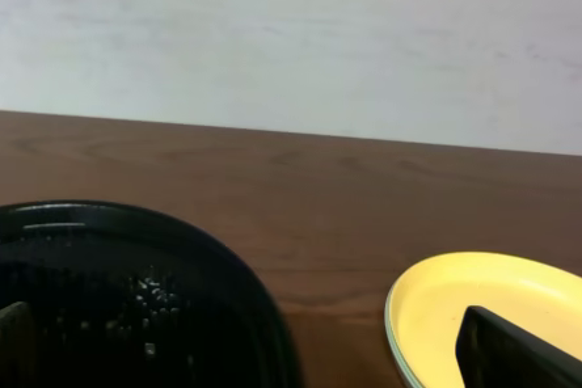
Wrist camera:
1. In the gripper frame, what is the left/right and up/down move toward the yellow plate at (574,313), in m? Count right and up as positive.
+0.251, -0.149
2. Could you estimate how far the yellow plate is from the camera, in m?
0.319
